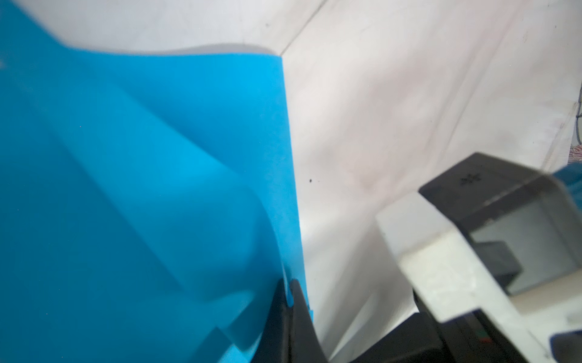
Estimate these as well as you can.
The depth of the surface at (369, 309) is 13.7 cm.
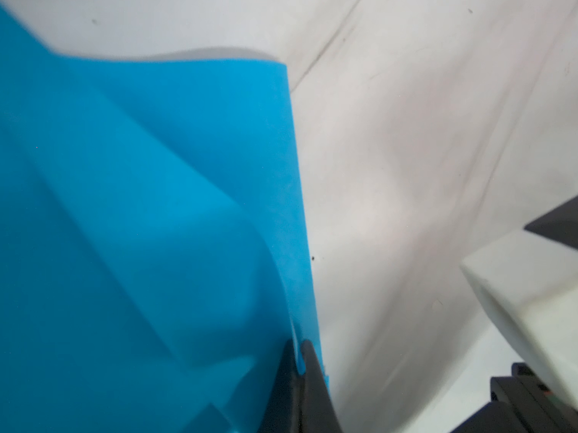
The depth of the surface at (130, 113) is 6.4 cm.
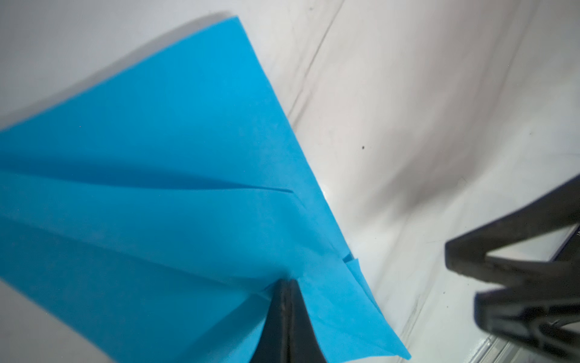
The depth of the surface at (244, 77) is 7.2 cm.
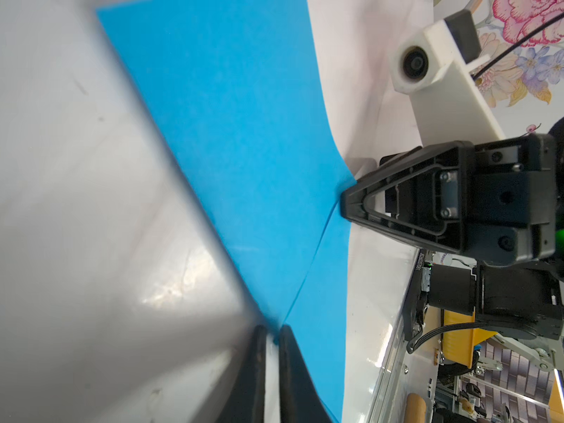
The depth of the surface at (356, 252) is 18.2 cm.
